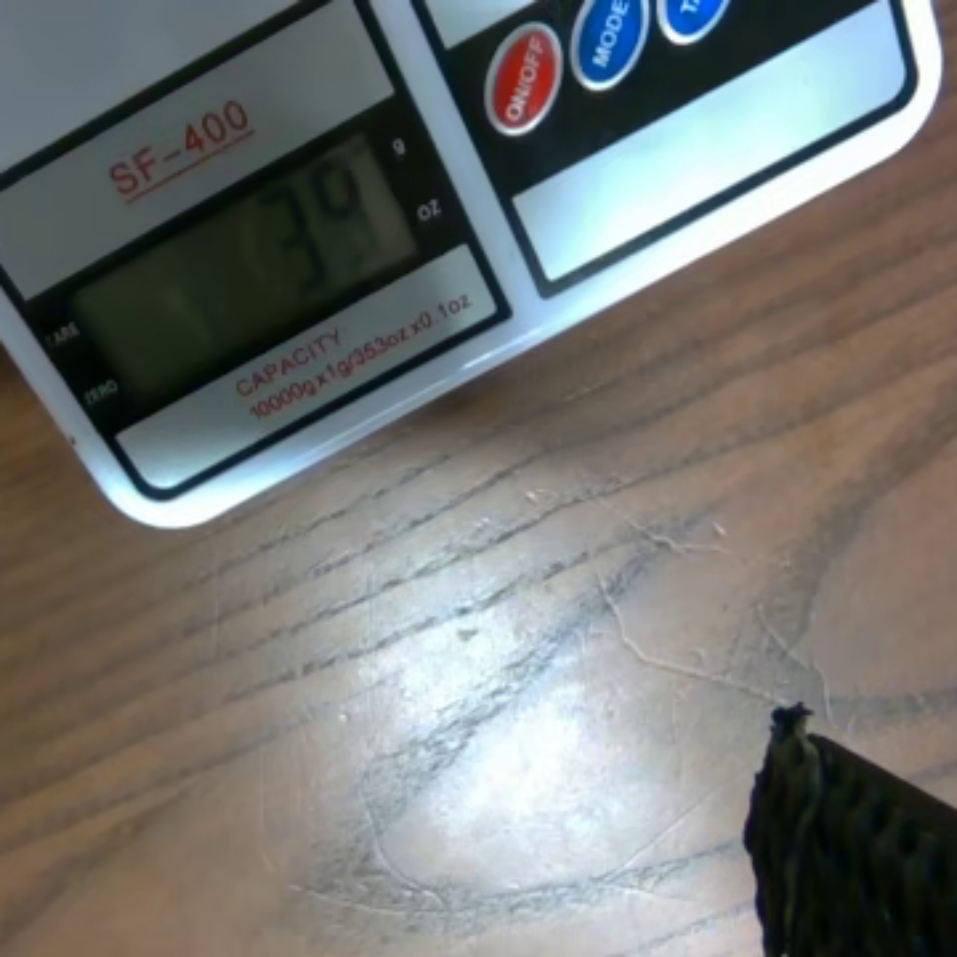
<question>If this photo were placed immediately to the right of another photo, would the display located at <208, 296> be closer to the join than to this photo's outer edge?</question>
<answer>Yes.</answer>
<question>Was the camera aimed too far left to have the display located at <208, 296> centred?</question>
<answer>No.</answer>
